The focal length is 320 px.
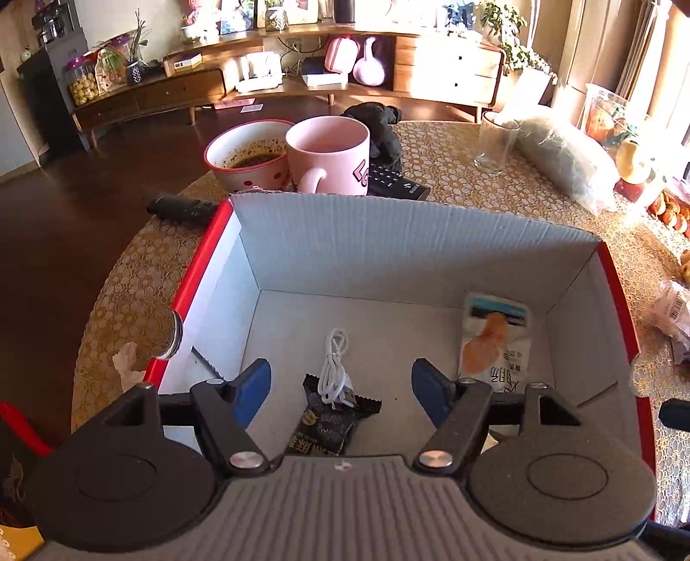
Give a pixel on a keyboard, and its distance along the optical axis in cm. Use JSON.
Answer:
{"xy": [395, 181], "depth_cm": 36.2}

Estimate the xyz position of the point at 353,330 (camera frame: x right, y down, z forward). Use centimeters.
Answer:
(1.0, 3.6, 26.8)

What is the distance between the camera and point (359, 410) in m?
0.20

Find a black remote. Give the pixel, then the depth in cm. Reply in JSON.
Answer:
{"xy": [179, 207], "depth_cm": 35.1}

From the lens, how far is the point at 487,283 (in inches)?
9.57

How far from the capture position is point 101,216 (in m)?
1.18

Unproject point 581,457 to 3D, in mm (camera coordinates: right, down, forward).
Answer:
(51, 36, 48)

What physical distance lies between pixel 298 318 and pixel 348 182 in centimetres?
13.3

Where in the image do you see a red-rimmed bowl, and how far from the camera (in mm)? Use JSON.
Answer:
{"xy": [246, 153], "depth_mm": 392}

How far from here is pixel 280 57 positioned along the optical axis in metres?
1.45

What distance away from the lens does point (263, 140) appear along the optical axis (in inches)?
15.27

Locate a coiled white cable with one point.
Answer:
(334,371)

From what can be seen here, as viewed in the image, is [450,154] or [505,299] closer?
[505,299]

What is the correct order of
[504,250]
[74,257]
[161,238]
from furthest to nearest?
[74,257], [161,238], [504,250]

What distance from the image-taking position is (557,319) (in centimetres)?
24.1

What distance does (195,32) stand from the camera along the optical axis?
1.22 metres

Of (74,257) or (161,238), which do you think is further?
(74,257)

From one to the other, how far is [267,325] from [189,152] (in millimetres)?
1500

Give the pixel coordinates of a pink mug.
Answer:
(330, 153)

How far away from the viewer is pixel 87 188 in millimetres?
1336

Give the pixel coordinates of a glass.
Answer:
[496, 140]

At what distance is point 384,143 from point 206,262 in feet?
0.98

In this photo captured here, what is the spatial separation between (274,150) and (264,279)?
8.25 inches
